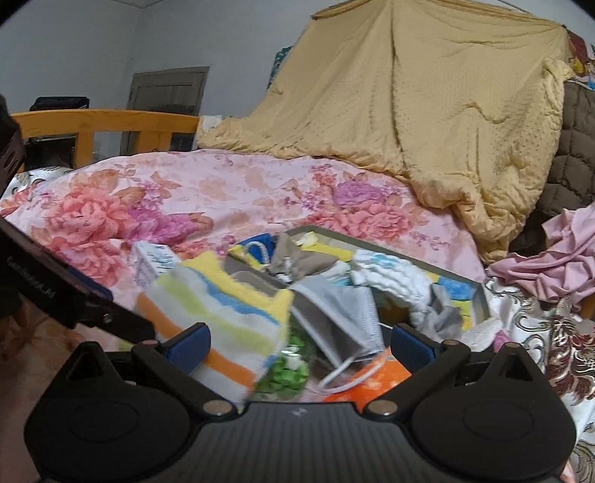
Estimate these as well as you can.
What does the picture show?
A robot gripper faces a tray of cloth items, a face mask and colourful packets on a bed with pink floral bedding.
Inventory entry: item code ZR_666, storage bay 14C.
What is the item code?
ZR_666
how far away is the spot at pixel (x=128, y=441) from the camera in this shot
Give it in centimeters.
3.5 cm
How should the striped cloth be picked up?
Pinch a raised fold gently and lift slowly so nothing else is dragged along.
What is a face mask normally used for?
Covering the nose and mouth
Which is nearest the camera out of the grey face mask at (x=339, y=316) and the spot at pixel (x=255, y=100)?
the grey face mask at (x=339, y=316)
